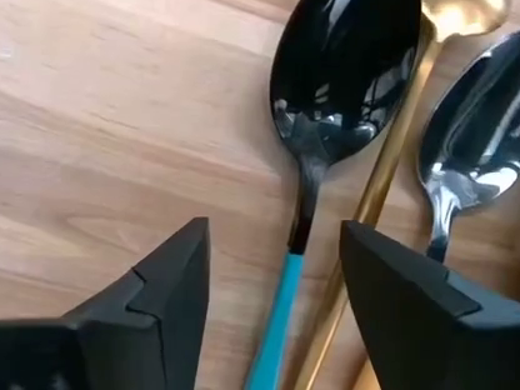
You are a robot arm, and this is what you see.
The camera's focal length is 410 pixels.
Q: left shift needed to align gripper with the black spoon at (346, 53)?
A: nope
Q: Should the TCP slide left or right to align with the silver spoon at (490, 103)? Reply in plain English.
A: The side of the gripper that the silver spoon at (490, 103) is on is the right.
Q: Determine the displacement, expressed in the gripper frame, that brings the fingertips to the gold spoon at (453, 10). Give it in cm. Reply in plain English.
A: Measured from the fingertips in the end effector's frame, the gold spoon at (453, 10) lies 6 centimetres to the right, 6 centimetres up and 4 centimetres forward.
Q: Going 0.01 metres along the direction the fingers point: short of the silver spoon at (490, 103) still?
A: yep
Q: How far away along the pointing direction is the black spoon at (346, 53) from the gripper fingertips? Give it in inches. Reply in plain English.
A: Ignoring sideways offset, the black spoon at (346, 53) is ahead of the fingertips along the tool axis by 1 inch.
